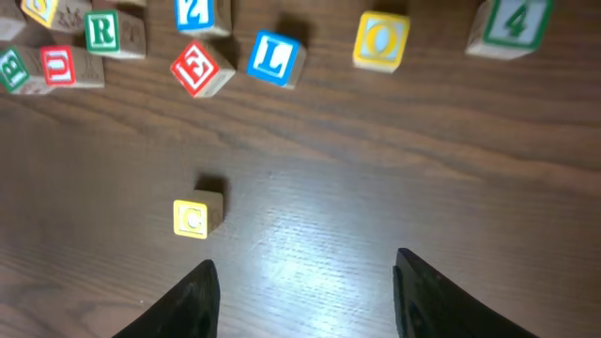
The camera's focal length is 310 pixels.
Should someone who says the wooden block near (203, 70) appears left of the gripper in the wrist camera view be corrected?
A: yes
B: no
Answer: B
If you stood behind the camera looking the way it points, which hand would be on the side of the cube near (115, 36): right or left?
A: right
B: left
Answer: B
